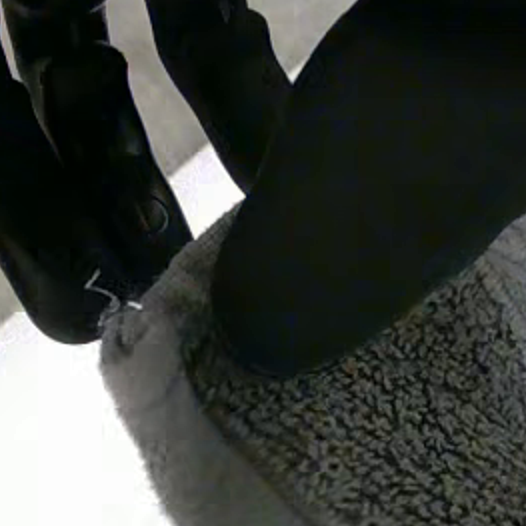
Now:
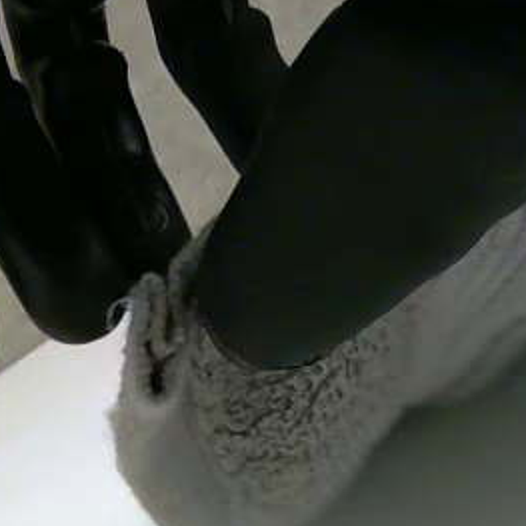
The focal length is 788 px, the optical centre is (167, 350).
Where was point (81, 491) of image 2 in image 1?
out of view
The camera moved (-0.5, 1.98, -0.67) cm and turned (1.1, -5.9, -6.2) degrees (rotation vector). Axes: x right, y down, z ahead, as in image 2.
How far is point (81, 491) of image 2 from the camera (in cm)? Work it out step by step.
In image 1: out of view, so can't triangulate
Depth by eye ≈ 44.6 cm
